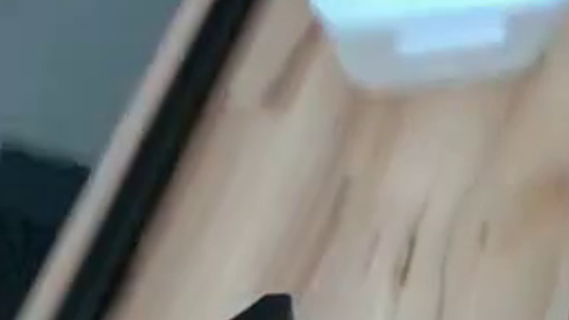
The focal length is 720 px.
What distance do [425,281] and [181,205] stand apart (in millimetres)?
148

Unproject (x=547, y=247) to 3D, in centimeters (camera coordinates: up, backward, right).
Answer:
(-4.8, -37.7, 14.4)

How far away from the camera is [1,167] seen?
0.779 metres

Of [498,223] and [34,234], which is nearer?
[498,223]

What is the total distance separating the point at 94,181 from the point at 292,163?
4.72 inches

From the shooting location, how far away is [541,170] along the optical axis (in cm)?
39.6

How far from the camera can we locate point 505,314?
14.45 inches

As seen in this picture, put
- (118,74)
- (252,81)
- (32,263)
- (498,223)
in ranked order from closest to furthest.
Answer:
(498,223) → (252,81) → (32,263) → (118,74)

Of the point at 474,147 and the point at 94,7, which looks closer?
the point at 474,147

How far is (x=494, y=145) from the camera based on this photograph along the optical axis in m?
0.407

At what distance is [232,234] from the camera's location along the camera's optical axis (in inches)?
16.34

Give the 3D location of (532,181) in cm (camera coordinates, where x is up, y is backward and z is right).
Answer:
(-1.2, -39.4, 14.0)

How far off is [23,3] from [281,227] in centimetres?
133.8

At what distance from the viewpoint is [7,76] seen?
1511 millimetres

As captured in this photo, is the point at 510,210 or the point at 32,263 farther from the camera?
the point at 32,263

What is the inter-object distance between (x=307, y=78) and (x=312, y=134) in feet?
0.125

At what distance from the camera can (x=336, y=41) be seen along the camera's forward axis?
381mm

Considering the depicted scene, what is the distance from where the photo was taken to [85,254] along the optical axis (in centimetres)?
41.2

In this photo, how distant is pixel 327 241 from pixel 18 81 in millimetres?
1243

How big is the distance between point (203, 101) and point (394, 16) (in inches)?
5.61

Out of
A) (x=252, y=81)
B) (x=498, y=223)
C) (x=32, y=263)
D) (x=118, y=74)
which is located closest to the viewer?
(x=498, y=223)

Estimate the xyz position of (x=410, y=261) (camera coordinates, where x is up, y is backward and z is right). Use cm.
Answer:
(-5.6, -38.9, 6.9)

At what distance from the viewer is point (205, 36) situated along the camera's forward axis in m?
0.458
